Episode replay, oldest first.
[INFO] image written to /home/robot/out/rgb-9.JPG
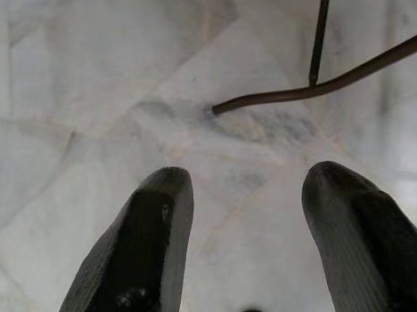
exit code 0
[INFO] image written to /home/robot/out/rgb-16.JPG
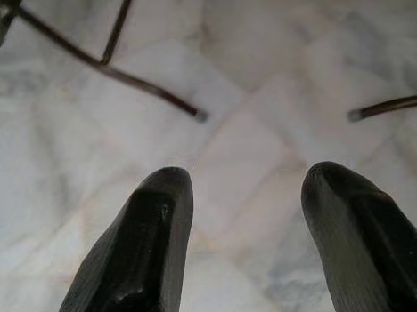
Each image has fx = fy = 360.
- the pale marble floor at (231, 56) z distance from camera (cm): 87.1
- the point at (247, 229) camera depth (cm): 73.7
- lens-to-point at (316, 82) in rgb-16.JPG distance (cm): 82.8
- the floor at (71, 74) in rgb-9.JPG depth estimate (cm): 85.8
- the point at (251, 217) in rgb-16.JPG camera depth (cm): 74.7
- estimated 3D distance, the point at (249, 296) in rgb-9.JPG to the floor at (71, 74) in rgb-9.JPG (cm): 62.6
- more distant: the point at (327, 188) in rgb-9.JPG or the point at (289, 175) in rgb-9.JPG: point at (289, 175) in rgb-9.JPG
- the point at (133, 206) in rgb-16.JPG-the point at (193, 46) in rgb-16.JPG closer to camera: point at (133, 206) in rgb-16.JPG
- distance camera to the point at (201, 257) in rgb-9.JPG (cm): 70.0
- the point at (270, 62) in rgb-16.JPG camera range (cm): 85.4
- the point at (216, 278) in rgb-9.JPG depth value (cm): 68.6
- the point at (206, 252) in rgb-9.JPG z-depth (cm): 70.2
